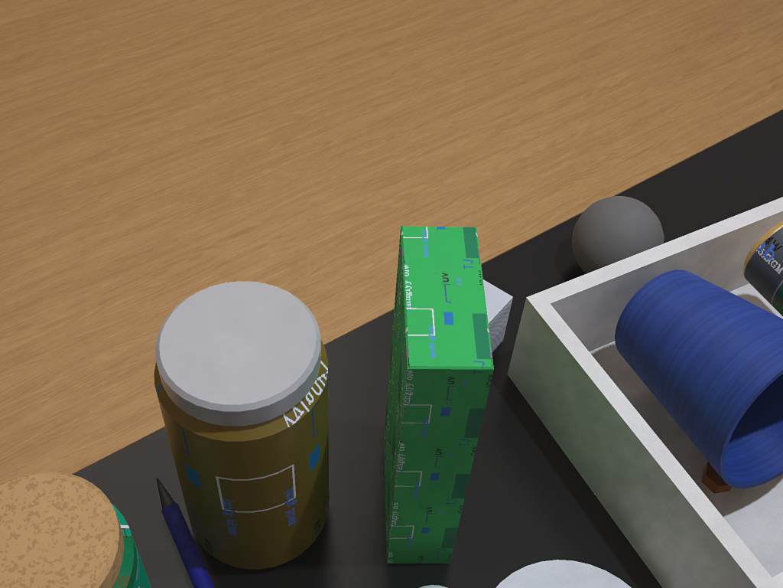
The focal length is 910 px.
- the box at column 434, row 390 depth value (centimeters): 36.6
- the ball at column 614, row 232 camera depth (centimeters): 58.7
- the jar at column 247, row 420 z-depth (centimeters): 37.7
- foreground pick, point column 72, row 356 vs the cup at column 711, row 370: cup at column 711, row 370
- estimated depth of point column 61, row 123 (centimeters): 183.0
